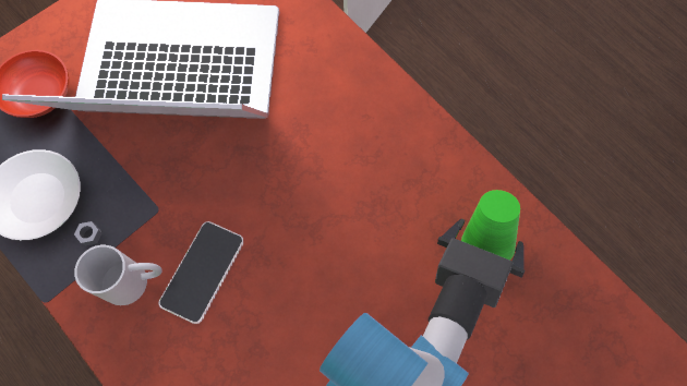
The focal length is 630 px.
Input: distance camera the cup at (494,224)
Output: Around 0.867 m.
Input: distance camera pixel (36,56)
Output: Around 1.110 m.
Input: distance camera the laptop at (175,60)
Output: Around 1.116 m.
Input: distance camera the nut at (82,231)
Output: Around 1.016 m.
Input: distance camera the plate at (31,194)
Output: Around 1.047 m.
